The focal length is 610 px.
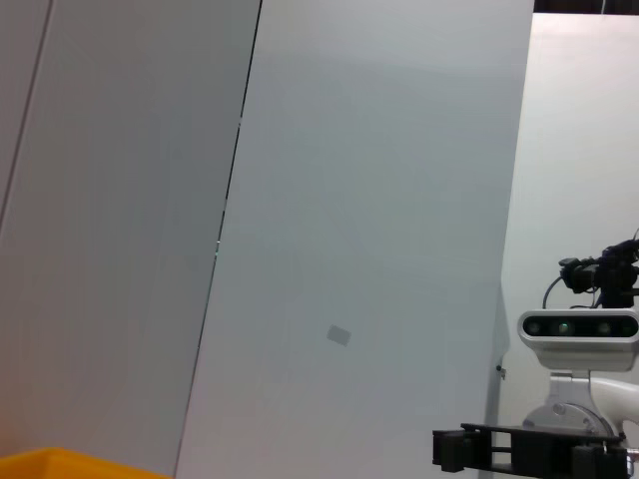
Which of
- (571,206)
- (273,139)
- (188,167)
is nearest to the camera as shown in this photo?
(188,167)

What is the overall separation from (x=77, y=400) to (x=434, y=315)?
0.436 metres

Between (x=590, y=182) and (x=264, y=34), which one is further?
(x=590, y=182)

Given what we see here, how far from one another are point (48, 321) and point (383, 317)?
41.4 centimetres

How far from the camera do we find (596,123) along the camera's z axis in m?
2.765

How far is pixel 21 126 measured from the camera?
50.9cm

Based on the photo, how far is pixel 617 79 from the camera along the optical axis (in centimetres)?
278.1

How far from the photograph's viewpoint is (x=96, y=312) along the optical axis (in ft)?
2.066

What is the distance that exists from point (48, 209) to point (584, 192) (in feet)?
8.588

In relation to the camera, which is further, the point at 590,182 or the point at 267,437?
the point at 590,182

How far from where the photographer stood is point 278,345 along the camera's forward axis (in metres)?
0.828

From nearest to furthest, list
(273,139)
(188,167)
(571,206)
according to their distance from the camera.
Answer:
(188,167)
(273,139)
(571,206)

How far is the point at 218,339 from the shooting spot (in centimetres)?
84.7

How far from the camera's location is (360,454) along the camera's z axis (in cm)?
78.5

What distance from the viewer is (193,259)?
0.805 meters

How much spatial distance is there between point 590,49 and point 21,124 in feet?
9.459

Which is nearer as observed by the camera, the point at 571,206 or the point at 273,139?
the point at 273,139

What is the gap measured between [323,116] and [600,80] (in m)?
2.392

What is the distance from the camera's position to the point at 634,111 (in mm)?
2743

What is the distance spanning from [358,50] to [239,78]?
17.4cm

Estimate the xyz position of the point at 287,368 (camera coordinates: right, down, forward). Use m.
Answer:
(-0.035, 0.171, 0.821)

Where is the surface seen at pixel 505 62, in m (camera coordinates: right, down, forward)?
(0.258, -0.241, 0.821)

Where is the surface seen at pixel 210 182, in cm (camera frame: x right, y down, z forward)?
(-13.8, -8.1, 82.0)
